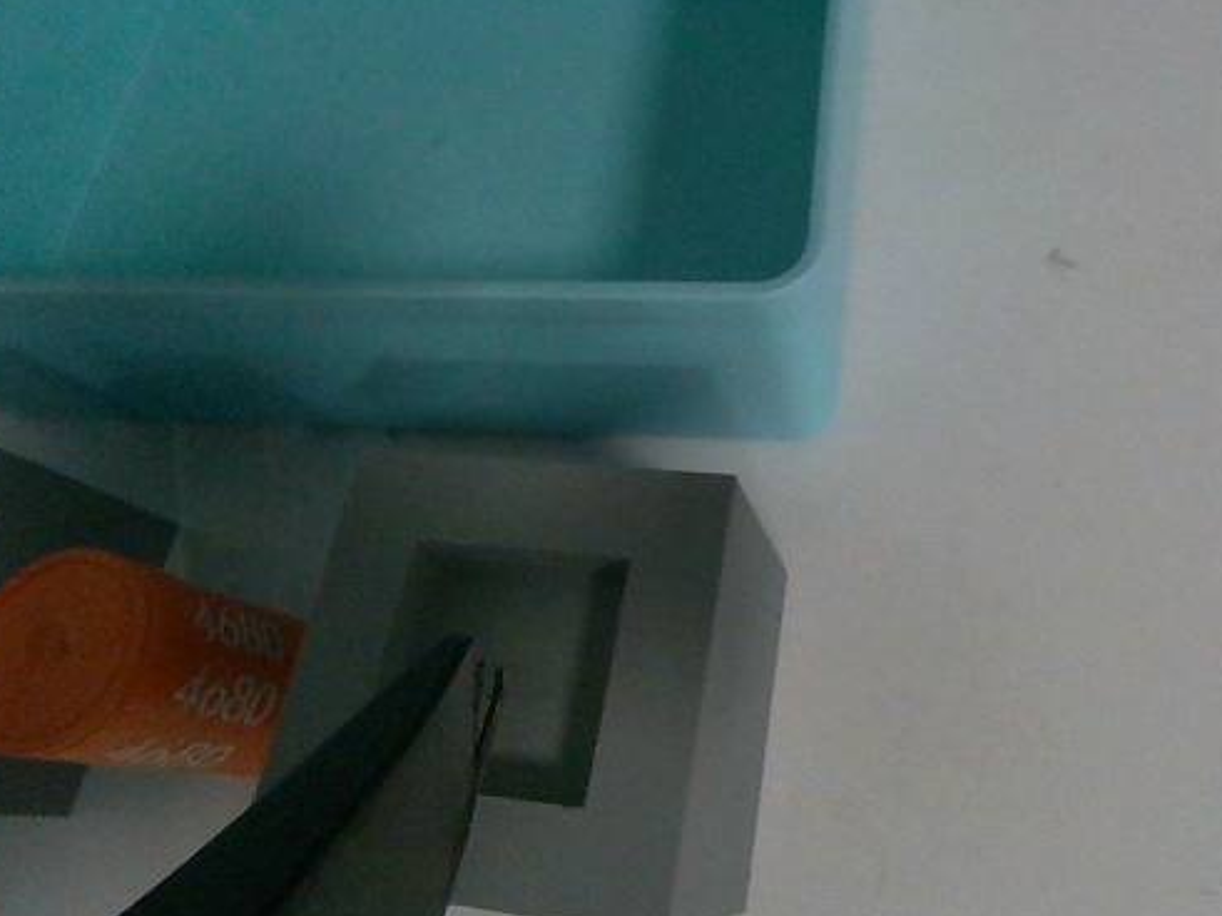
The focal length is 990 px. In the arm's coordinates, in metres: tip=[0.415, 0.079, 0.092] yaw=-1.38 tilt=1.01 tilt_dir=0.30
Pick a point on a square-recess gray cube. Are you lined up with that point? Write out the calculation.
Square-recess gray cube: pixel (620, 593)
Spot straight below the gripper: (900, 820)
Gap right in the image ≈ -0.054 m
Gap up in the image ≈ 0.038 m
Image right, in the arm's axes = (cos(yaw), sin(yaw)) = (cos(-1.38), sin(-1.38)) = (0.190, -0.982)
Image up, in the arm's axes = (-sin(yaw), cos(yaw)) = (0.982, 0.190)
Move = gap right · image right + gap up · image up = -0.054 · (0.190, -0.982) + 0.038 · (0.982, 0.190) = (0.027, 0.060) m
Target = tip + move = (0.415, 0.079) + (0.027, 0.060) = (0.442, 0.139) m
Length of the move = √(0.027² + 0.060²) = 0.066 m
Lined up (within 0.02 m)? 0.066 ≥ 0.02, so no
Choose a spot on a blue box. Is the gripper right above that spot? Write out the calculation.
Blue box: pixel (426, 120)
Spot straight below the gripper: (900, 820)
Gap right in the image ≈ -0.165 m
Gap up in the image ≈ 0.247 m
Image right, in the arm's axes = (cos(yaw), sin(yaw)) = (cos(-1.38), sin(-1.38)) = (0.190, -0.982)
Image up, in the arm's axes = (-sin(yaw), cos(yaw)) = (0.982, 0.190)
Move = gap right · image right + gap up · image up = -0.165 · (0.190, -0.982) + 0.247 · (0.982, 0.190) = (0.211, 0.209) m
Target = tip + move = (0.415, 0.079) + (0.211, 0.209) = (0.626, 0.288) m
Length of the move = √(0.211² + 0.209²) = 0.297 m
Lined up (within 0.02 m)? 0.297 ≥ 0.02, so no
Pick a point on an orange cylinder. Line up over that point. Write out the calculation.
Orange cylinder: pixel (100, 658)
Spot straight below the gripper: (900, 820)
Gap right in the image ≈ -0.170 m
Gap up in the image ≈ 0.025 m
Image right, in the arm's axes = (cos(yaw), sin(yaw)) = (cos(-1.38), sin(-1.38)) = (0.190, -0.982)
Image up, in the arm's axes = (-sin(yaw), cos(yaw)) = (0.982, 0.190)
Move = gap right · image right + gap up · image up = -0.170 · (0.190, -0.982) + 0.025 · (0.982, 0.190) = (-0.008, 0.172) m
Target = tip + move = (0.415, 0.079) + (-0.008, 0.172) = (0.407, 0.251) m
Length of the move = √((-0.008)² + 0.172²) = 0.172 m
Lined up before the move (within 0.02 m)? 0.172 ≥ 0.02, so no
